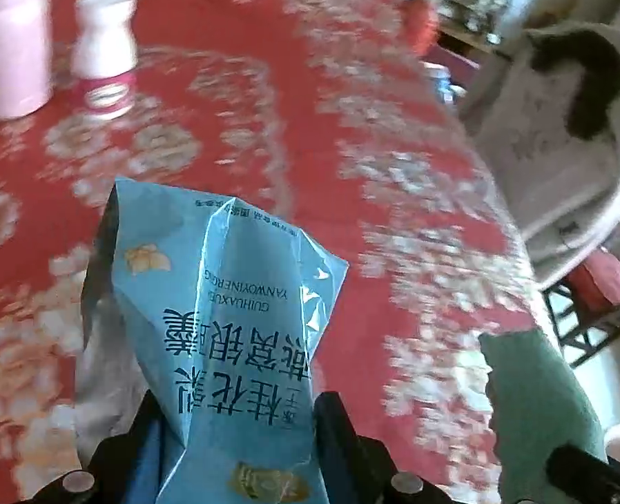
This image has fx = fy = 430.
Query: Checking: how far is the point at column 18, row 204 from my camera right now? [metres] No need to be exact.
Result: 0.25 metres, roughly.
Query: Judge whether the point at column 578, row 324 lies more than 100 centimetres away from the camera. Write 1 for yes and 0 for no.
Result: 1
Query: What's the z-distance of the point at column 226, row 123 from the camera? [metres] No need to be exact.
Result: It's 0.37 metres away.
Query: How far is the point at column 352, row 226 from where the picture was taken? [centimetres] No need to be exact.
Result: Around 34 centimetres.
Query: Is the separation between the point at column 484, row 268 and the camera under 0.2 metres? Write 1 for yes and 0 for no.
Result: 0
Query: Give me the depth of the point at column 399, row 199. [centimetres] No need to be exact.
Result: Maybe 39 centimetres.
